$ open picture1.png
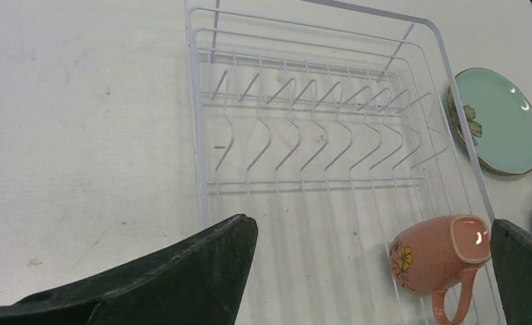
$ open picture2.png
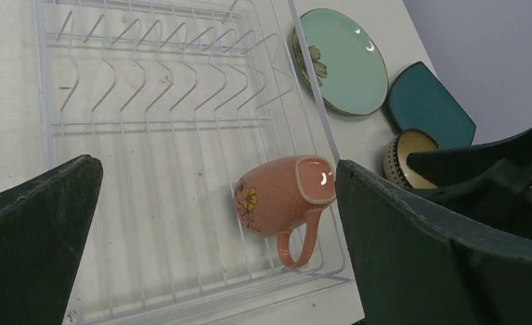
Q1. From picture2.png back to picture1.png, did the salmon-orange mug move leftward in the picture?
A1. no

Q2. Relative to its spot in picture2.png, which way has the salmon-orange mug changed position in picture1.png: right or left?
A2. right

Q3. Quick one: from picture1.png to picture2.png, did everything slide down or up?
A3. up

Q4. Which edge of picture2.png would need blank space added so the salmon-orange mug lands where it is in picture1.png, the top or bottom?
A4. top

